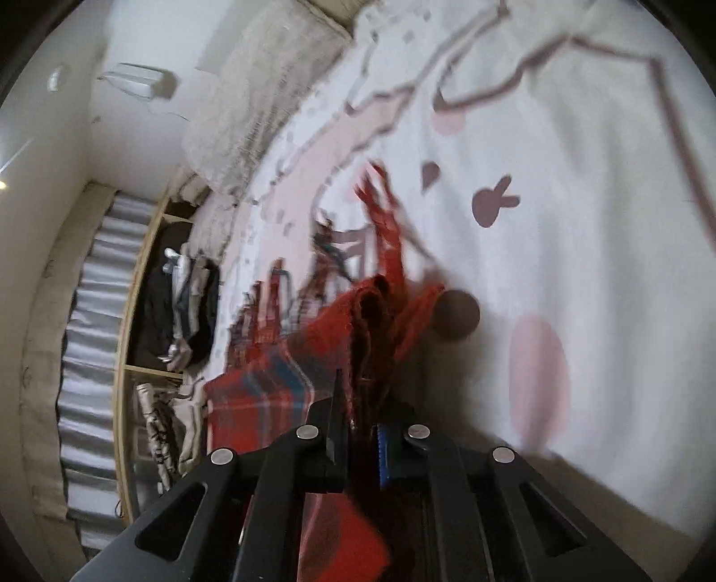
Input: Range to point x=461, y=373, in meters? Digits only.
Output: 0.107
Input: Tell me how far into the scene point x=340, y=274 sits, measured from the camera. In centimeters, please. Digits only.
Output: 20.4
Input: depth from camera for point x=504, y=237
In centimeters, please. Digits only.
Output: 10.1
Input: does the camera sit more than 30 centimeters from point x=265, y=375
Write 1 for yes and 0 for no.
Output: 0
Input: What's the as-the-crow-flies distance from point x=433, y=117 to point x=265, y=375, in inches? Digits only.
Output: 8.7
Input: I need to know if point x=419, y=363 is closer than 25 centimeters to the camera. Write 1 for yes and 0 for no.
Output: 1
